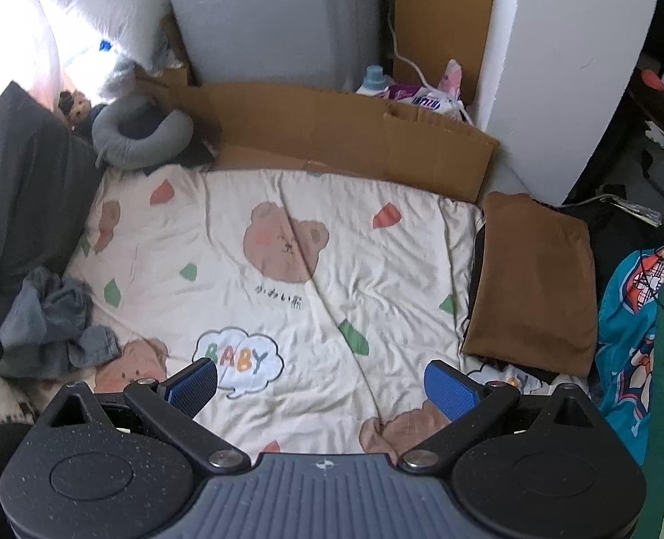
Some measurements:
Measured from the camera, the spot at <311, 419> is 528 mm away.
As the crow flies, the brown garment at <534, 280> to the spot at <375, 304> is 310 mm.
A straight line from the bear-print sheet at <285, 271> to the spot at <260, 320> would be 117 mm long.
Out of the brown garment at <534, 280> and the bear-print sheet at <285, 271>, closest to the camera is the brown garment.
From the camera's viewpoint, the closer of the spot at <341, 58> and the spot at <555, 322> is the spot at <555, 322>.
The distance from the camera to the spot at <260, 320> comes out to 630 mm.
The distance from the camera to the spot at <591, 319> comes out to 481 mm.
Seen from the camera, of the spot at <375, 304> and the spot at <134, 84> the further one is the spot at <134, 84>.
